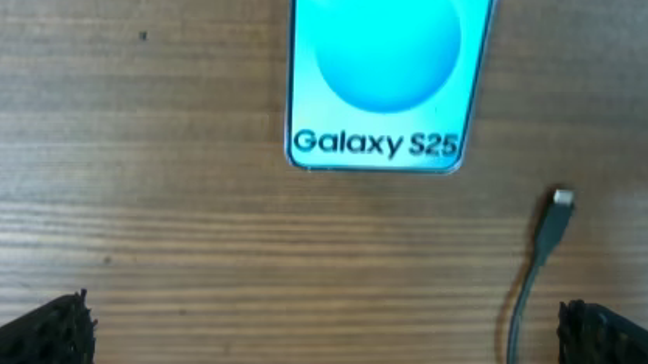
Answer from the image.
(1) Of the two, the spot at [81, 117] and the spot at [286, 344], which one is farther back?
1) the spot at [81, 117] 2) the spot at [286, 344]
Solution: 2) the spot at [286, 344]
(2) Is the spot at [344, 321] nearer than 100 millimeters to the camera or not?
1) No 2) Yes
Solution: 1) No
(3) Estimate the distance that separates the spot at [286, 344] and the spot at [286, 217].
1) 77 millimeters 2) 131 millimeters 3) 224 millimeters
Solution: 1) 77 millimeters
(4) Depth-wise, the spot at [257, 181] or the spot at [233, 299]: which comes first?
1) the spot at [257, 181] 2) the spot at [233, 299]
Solution: 1) the spot at [257, 181]
